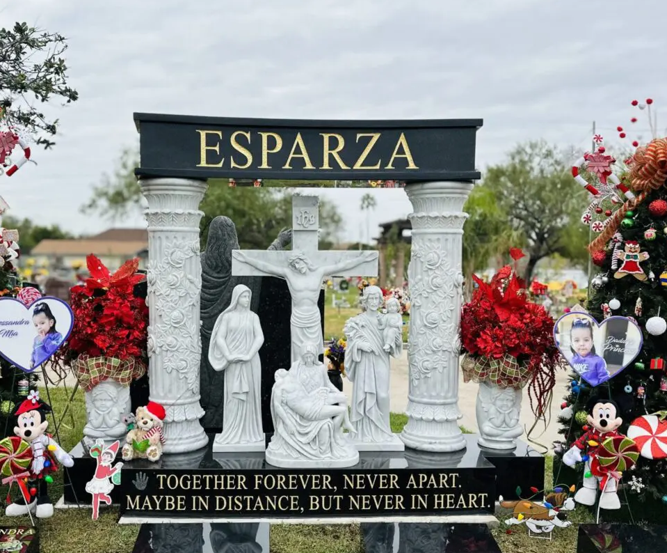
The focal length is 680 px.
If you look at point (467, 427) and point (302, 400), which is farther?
point (467, 427)

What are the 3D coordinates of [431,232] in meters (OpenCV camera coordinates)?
(0.89, -0.40, 6.29)

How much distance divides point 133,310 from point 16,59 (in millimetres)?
5135

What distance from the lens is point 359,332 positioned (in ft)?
20.7

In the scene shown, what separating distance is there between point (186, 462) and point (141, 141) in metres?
2.81

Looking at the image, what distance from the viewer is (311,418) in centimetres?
583

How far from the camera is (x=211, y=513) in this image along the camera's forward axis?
5664 millimetres

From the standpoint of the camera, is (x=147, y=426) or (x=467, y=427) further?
(x=467, y=427)

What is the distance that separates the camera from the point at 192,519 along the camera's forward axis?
5.64 meters

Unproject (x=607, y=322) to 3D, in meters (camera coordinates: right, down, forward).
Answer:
(2.28, 0.39, 5.80)

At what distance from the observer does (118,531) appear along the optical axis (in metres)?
5.48

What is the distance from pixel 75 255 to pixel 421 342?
2794 inches

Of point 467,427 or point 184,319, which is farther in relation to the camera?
point 467,427

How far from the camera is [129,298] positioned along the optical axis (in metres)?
6.24

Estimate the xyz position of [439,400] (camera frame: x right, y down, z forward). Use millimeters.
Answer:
(981, 1155, 6351)

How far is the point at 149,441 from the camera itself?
227 inches

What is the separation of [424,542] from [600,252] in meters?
2.96

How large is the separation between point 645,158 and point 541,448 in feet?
12.7

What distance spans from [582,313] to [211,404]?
151 inches

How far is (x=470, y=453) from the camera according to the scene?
6.30m

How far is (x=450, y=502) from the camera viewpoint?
5.81 m
